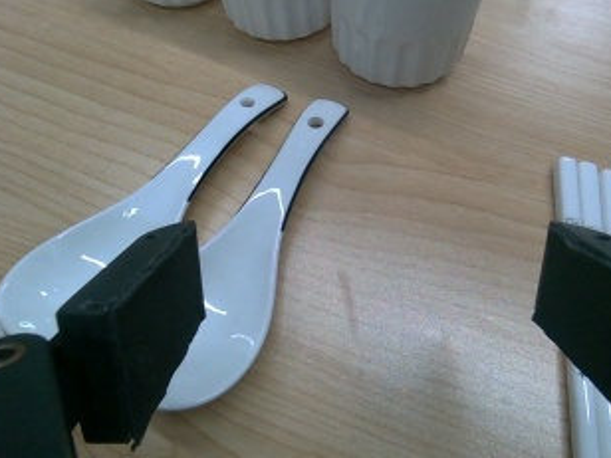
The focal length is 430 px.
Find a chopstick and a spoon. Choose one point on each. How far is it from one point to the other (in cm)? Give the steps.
Chopstick: pixel (602, 197), depth: about 16.2 cm
Spoon: pixel (239, 256), depth: about 14.8 cm
Gap in the image plane: about 13.6 cm
Depth gap = 16.2 - 14.8 = 1.4 cm
Total distance = sqrt(gap in the image plane^2 + depth gap^2) = sqrt(13.6^2 + 1.4^2) = 13.7 cm
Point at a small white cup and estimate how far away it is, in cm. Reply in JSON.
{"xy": [276, 10], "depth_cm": 19.2}
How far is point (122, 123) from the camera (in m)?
0.191
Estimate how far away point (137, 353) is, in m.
0.069
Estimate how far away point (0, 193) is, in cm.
17.6
